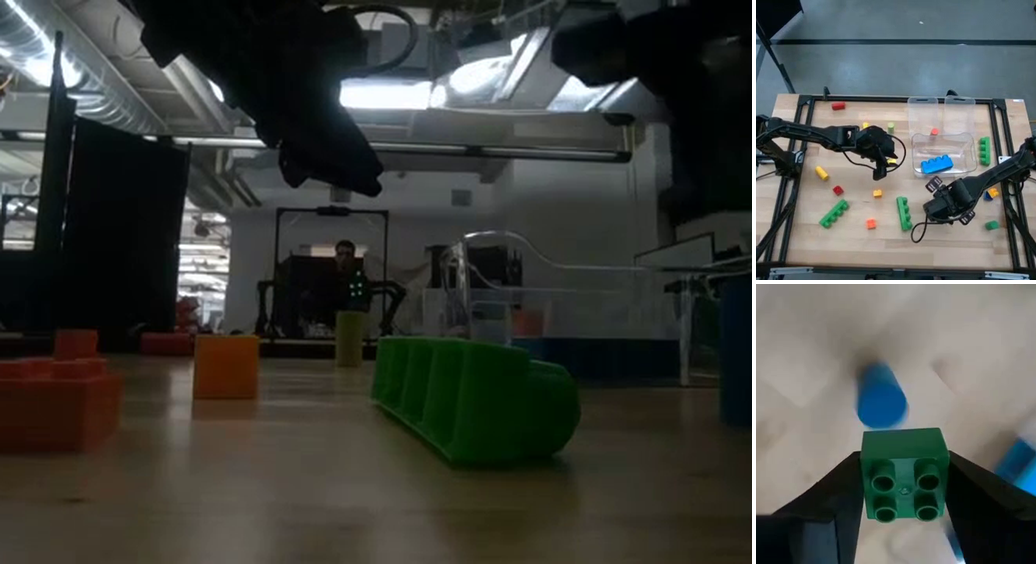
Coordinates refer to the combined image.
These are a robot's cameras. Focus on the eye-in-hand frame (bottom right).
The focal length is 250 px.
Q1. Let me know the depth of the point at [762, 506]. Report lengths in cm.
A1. 23.0 cm

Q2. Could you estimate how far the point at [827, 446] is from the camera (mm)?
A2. 215 mm

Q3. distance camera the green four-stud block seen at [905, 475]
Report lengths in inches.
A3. 3.8 in

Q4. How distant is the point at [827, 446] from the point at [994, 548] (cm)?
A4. 17.2 cm

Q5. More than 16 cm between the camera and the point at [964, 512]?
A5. No

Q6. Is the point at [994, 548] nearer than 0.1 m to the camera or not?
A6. Yes

